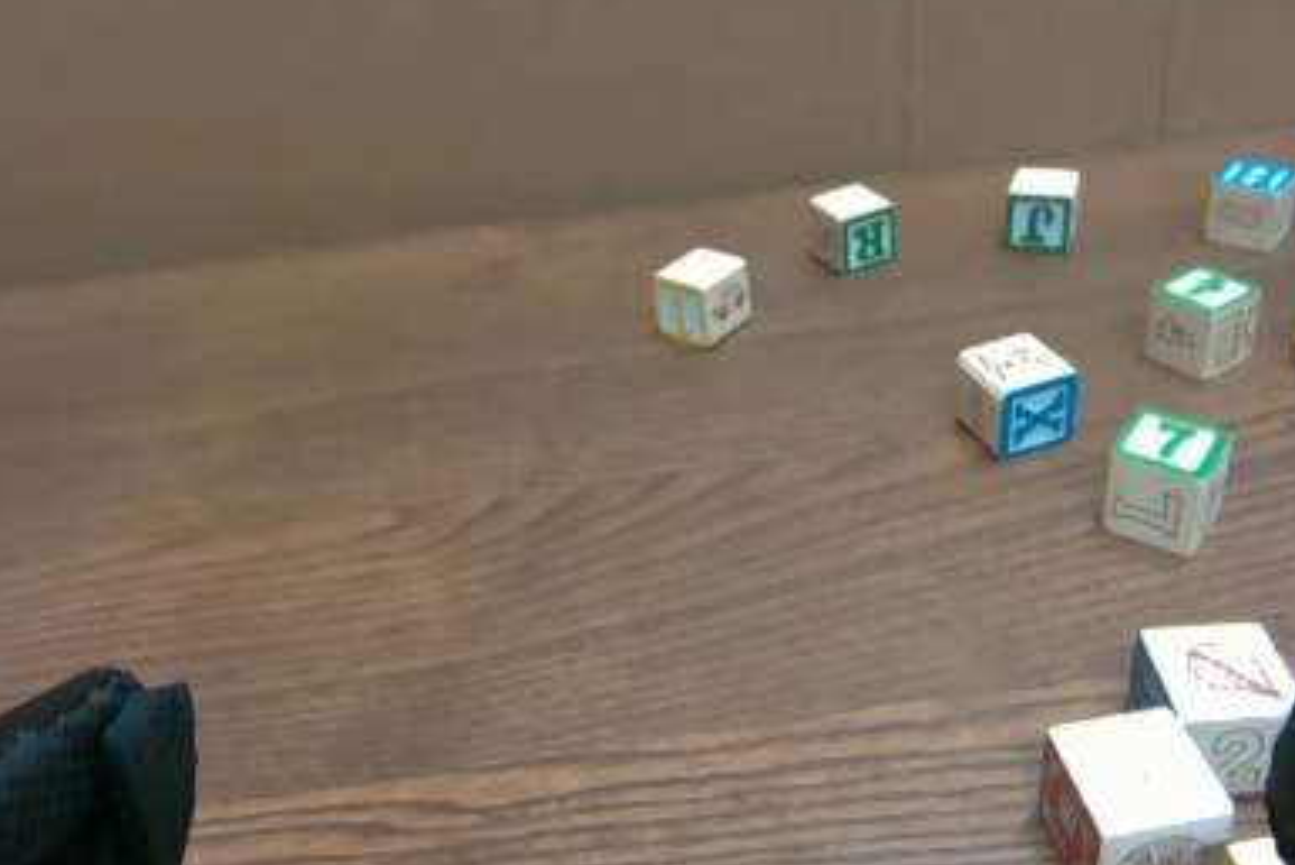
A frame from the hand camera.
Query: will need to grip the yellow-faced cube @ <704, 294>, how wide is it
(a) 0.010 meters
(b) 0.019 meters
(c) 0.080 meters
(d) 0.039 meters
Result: d
